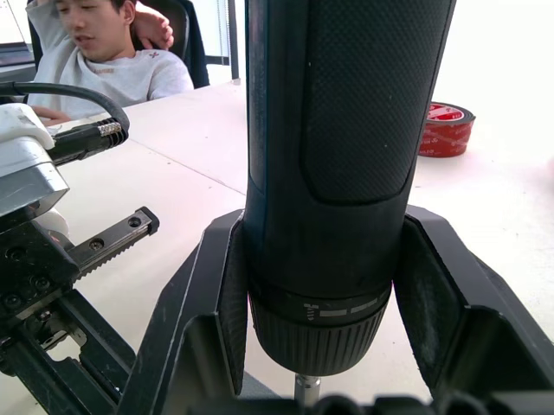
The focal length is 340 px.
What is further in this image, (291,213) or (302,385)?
(302,385)

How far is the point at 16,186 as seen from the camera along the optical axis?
0.10 metres

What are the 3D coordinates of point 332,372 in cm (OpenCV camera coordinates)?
(1.6, 4.4, 8.9)

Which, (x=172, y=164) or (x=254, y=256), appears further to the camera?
(x=172, y=164)

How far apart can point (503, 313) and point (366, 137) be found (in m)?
0.04

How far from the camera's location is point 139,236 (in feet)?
0.54

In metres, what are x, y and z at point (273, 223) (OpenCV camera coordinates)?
(0.000, 0.004, 0.070)

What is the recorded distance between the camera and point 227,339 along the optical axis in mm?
63

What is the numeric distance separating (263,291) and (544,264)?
0.30 m

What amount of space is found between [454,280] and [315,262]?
0.03 m

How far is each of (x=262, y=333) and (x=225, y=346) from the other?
2.9cm

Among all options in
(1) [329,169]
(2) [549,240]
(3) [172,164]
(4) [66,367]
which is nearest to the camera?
(1) [329,169]

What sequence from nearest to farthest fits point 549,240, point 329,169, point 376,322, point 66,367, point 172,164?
point 329,169, point 376,322, point 66,367, point 549,240, point 172,164

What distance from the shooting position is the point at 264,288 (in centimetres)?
8.0

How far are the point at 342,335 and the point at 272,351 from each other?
0.066ft

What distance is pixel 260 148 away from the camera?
0.07m

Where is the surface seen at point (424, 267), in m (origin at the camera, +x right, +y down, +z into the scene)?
(0.031, 0.013, 0.069)

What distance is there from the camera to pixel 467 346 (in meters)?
0.06

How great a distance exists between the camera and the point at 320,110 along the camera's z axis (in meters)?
0.06

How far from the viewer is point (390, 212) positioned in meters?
0.07

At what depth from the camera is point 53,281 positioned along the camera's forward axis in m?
0.12

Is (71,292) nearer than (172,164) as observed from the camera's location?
Yes

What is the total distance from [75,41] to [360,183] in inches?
40.68
